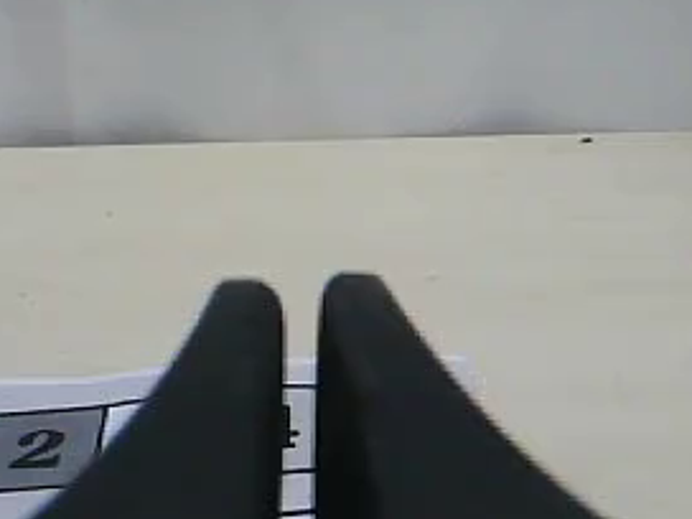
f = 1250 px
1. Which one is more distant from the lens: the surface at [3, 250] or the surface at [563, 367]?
surface at [3, 250]
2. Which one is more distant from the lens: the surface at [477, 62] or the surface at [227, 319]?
surface at [477, 62]
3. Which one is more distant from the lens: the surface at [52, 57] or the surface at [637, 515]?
surface at [52, 57]
